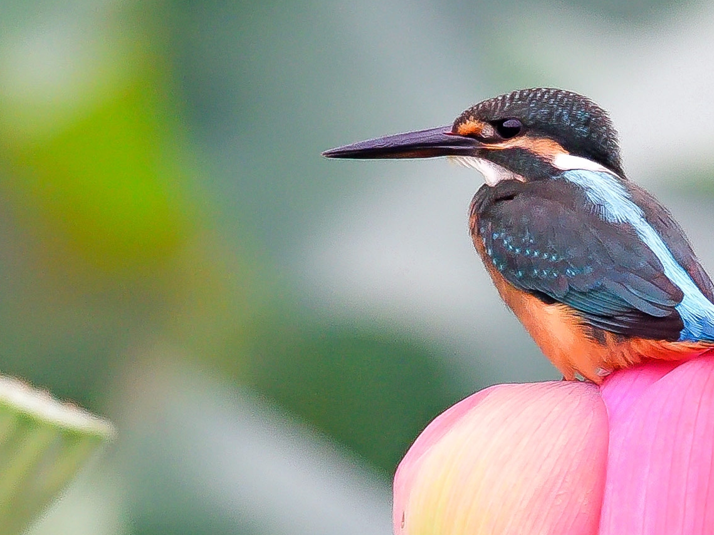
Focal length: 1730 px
direct distance the spot at (583, 210)–the kingfisher at (573, 234) - 8 mm
direct distance the spot at (12, 441)–the spot at (693, 458) - 159 mm
more remote of the kingfisher at (573, 234) and the spot at (693, 458) - the kingfisher at (573, 234)
depth to the spot at (12, 441) - 410 mm
camera-to-spot at (583, 210) distance - 460 mm
depth to the spot at (612, 269) - 444 mm
